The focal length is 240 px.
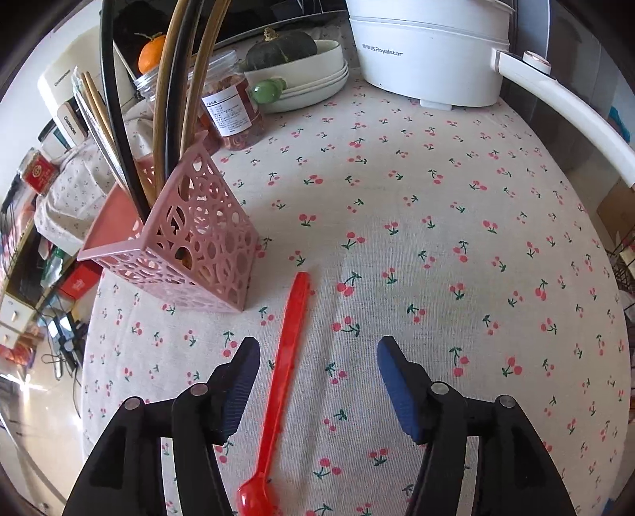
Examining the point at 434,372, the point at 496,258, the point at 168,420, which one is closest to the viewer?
the point at 168,420

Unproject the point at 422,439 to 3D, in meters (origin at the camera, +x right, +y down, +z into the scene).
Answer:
(0.033, 0.051, 0.061)

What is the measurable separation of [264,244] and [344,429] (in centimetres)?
14.3

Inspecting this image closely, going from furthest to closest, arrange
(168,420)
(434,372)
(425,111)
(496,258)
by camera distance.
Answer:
(425,111) → (496,258) → (434,372) → (168,420)

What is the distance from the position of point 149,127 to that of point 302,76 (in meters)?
0.356

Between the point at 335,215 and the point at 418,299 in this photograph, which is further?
the point at 335,215

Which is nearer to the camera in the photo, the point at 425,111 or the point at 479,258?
the point at 479,258

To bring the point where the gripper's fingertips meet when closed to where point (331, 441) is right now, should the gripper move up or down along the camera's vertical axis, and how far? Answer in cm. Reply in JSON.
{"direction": "down", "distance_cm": 5.8}

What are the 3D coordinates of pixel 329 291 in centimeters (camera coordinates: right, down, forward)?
(0.6, 0.8, 16.0)

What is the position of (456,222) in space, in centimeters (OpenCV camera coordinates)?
(10.5, -4.4, 16.4)

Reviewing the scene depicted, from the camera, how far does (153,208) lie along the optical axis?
3.25 inches

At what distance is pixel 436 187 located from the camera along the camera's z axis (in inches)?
7.08

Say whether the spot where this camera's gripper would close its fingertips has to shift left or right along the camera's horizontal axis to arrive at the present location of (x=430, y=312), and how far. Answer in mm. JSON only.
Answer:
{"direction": "right", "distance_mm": 68}

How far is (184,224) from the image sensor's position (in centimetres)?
10.4

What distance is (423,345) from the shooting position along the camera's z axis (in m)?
0.134

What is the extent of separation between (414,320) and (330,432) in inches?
3.32

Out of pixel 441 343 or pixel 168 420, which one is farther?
pixel 441 343

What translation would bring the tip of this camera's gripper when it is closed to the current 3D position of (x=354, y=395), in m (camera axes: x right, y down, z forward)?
(0.019, 0.031, 0.000)

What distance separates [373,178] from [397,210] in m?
0.042

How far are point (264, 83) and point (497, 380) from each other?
0.322 m

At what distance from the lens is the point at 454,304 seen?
14.0 cm

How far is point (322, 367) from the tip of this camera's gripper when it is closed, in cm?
2.0

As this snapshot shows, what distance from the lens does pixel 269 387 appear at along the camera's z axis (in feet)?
0.460

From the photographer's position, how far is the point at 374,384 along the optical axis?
130mm

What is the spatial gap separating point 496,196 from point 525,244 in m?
0.051

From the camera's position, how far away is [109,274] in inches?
8.62

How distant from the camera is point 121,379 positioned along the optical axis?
0.525 feet
